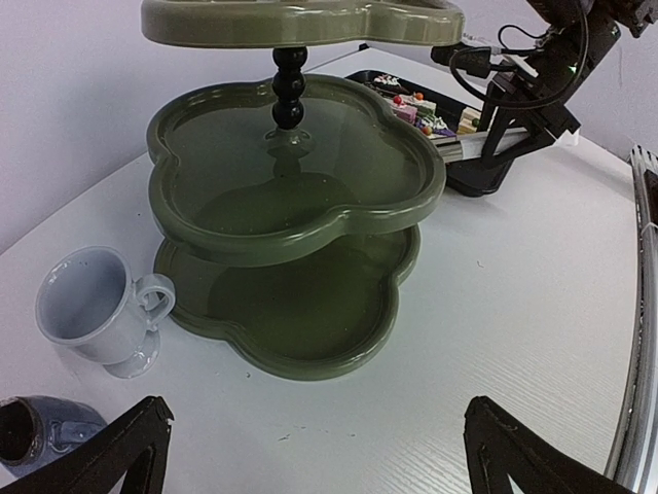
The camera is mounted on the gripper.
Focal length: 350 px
To center on the white cup at [97, 313], the arm must translate left.
Getting the TCP in line with the blue cup at [42, 427] takes 18.4 cm to the left and 9.3 cm down.
Relative to the camera, the white cup at [97, 313] sits at a depth of 26.4 cm.
Along the tool axis, the blue cup at [42, 427] sits beyond the tool tip by 2.9 cm.
